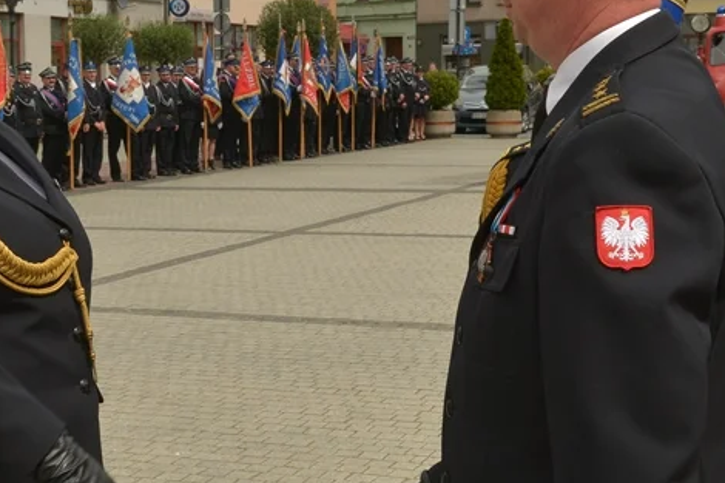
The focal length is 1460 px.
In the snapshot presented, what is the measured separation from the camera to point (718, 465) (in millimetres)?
2038

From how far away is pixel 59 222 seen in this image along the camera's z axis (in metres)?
2.76

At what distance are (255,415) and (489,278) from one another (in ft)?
16.9

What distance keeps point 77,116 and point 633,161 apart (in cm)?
1976

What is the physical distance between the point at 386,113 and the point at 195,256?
19846mm

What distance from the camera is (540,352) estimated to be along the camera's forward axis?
1955mm

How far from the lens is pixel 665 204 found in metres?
1.86

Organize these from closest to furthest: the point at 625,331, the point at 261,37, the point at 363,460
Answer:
the point at 625,331, the point at 363,460, the point at 261,37

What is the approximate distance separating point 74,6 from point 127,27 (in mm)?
2756

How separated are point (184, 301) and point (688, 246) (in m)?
8.79

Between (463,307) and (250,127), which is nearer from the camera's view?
(463,307)

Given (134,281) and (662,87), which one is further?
(134,281)

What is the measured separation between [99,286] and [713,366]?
31.0 ft

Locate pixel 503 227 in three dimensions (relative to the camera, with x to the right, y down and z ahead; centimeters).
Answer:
(20, -2, 205)

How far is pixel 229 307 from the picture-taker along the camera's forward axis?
10.2m

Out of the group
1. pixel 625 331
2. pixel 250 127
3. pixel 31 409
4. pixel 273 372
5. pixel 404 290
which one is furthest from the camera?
pixel 250 127

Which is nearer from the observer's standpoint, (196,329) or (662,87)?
(662,87)

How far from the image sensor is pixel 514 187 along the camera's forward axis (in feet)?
6.77

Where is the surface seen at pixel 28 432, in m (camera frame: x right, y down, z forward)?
(-0.53, 0.30, 2.32)

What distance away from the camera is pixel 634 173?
187 cm

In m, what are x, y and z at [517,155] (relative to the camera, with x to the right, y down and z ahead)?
(0.23, -0.13, 2.16)

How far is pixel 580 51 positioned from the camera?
83.8 inches

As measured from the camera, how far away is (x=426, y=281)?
37.5 feet
